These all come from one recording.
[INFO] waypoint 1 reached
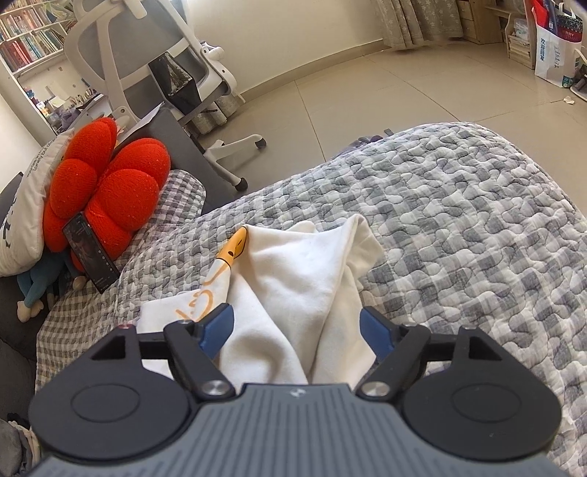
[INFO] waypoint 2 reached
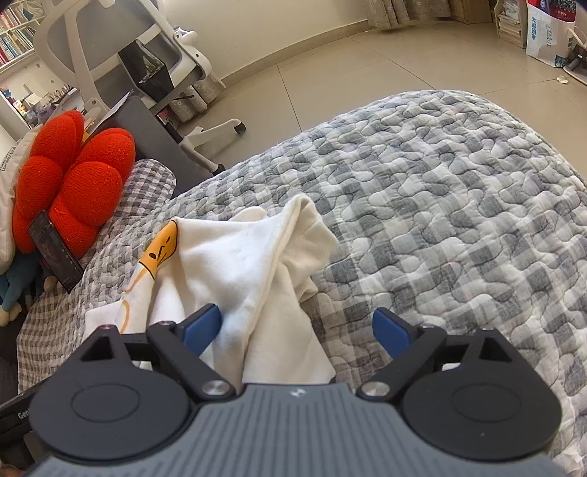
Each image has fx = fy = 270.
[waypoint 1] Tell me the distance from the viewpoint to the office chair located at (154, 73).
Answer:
725 mm
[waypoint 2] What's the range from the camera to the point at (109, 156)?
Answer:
434 mm
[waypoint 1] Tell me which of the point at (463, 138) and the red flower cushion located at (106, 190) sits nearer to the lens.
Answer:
the point at (463, 138)
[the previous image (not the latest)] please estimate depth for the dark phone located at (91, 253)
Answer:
428 mm
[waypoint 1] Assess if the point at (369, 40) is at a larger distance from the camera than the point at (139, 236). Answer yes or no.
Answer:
yes
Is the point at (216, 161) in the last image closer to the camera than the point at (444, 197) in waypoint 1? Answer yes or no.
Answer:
no
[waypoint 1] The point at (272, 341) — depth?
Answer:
145 mm
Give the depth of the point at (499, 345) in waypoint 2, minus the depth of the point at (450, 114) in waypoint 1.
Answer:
-882 mm
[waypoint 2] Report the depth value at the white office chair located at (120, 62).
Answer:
624 mm
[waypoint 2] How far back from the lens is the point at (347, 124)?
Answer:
275 mm
